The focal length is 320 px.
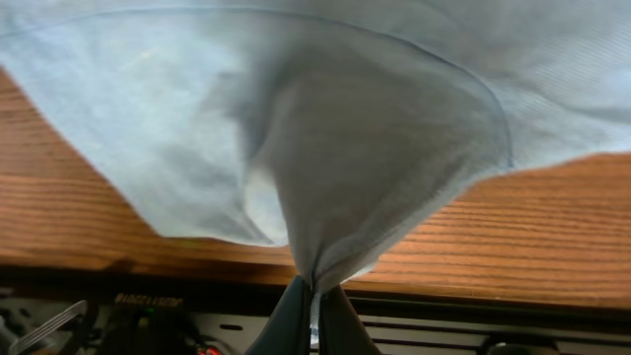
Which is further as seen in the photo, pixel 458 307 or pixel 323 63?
pixel 458 307

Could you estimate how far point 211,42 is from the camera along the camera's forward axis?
0.452ft

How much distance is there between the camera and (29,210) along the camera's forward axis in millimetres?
208

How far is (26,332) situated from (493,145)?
1.130 feet

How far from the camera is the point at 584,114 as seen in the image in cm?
14.4

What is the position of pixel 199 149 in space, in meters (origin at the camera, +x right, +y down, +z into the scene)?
(-0.062, -0.015, 0.170)

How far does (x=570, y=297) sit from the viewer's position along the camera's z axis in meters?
0.216

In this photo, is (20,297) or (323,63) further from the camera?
(20,297)

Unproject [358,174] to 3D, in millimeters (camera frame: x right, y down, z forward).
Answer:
(21, -2, 162)

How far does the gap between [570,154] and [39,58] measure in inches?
10.18

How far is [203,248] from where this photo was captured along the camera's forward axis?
21.5 cm

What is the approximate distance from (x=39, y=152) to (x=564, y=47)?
26.6 cm

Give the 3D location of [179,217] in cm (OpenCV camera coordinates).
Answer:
(-8.4, 2.4, 19.6)

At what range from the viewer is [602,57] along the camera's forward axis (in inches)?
5.08

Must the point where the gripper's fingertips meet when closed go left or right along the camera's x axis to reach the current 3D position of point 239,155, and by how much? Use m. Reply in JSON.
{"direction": "left", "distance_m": 0.040}

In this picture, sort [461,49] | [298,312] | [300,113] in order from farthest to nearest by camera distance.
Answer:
[300,113]
[461,49]
[298,312]

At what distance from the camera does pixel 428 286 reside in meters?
0.219

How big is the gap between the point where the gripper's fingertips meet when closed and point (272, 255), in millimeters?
123

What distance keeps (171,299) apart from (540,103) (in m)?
0.237

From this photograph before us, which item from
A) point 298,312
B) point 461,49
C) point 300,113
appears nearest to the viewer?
point 298,312

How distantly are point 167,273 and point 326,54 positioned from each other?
192 mm

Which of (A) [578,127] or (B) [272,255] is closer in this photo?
(A) [578,127]

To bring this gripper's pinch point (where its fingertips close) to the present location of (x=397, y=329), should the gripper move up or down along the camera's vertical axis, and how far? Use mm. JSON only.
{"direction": "down", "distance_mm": 71}

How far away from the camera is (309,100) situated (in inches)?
5.86

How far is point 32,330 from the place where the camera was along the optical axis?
239mm

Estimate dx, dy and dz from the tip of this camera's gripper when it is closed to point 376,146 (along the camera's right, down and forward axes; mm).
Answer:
(30, -49, 61)

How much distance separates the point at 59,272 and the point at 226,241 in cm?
14.6
